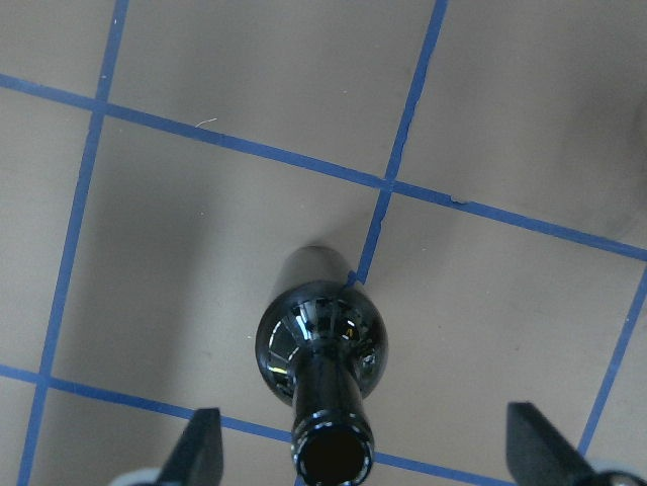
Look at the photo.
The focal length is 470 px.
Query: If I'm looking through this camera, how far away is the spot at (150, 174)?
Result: The camera is 38.4 cm from the spot at (150, 174).
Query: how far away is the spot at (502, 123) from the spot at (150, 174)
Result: Looks like 29.5 cm.
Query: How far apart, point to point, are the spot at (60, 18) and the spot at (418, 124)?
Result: Roughly 29.6 cm.
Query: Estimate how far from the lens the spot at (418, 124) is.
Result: 38.5 cm from the camera.
